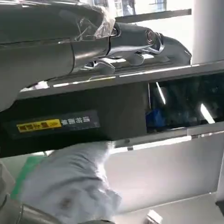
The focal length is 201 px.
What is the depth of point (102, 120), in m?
0.46
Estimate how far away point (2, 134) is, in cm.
45.2
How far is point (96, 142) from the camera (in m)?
0.48
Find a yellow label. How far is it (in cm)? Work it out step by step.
Pixel: (38, 125)
Endpoints: (17, 128), (60, 122)
Size in the image = √((60 − 17)² + (128 − 122)²) = 43 px
Actual size ≈ 9.7 cm
Depth = focal length × actual size / size in the image = 201 × 9.7 / 43 = 45.3 cm
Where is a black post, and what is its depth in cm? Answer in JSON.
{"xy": [122, 112], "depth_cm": 45.2}
